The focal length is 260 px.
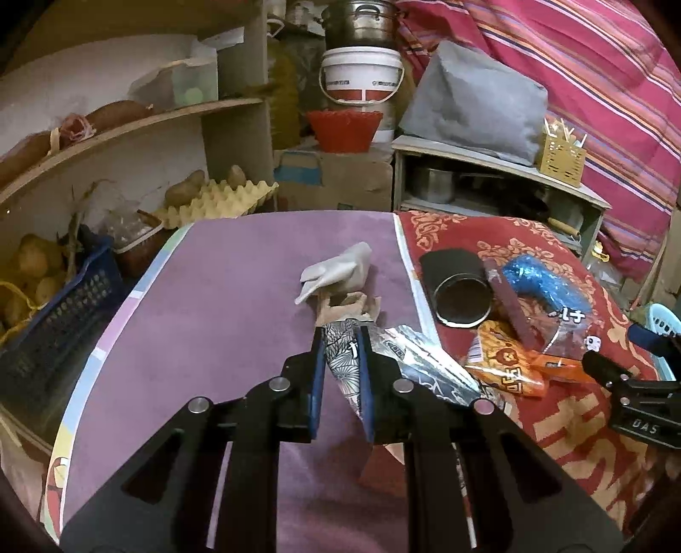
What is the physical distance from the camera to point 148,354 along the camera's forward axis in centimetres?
20.2

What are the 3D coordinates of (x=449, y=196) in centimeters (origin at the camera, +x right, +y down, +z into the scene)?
(37.5, -25.7, 82.5)

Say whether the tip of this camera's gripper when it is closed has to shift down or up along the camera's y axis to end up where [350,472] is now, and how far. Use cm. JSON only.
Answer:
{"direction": "down", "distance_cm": 9.7}

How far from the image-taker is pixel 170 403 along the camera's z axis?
6.51 inches

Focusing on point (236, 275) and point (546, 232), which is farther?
point (546, 232)

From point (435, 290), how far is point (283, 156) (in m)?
0.645

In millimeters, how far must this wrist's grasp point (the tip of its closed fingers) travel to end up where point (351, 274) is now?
94

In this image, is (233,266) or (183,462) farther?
(233,266)

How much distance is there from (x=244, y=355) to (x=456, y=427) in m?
0.194

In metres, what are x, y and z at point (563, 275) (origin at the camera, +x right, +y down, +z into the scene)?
(0.335, 0.007, 0.290)

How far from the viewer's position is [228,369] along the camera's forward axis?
0.656 ft

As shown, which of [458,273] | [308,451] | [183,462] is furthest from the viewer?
[458,273]

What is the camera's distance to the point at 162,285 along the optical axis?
286 millimetres

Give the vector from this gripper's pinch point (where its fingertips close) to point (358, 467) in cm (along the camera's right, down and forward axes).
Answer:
(1.2, 9.5, 0.7)

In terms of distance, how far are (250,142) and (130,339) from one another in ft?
2.113

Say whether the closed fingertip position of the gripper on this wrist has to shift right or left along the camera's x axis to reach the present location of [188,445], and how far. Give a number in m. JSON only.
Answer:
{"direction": "left", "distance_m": 0.038}

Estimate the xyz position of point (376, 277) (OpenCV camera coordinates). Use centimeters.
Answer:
(4.0, 0.7, 29.7)

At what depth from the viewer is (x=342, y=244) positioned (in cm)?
34.8

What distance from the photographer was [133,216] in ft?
1.409

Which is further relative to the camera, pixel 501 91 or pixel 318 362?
pixel 501 91

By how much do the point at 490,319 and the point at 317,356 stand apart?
0.657 feet

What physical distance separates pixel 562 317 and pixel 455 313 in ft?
0.344

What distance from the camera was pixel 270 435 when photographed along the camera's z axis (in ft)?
0.180

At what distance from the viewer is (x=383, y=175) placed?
63.0 centimetres

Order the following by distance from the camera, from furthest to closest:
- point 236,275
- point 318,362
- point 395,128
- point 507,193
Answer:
point 395,128
point 507,193
point 236,275
point 318,362

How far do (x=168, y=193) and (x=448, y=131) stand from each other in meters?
0.884

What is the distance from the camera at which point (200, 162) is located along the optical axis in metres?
0.732
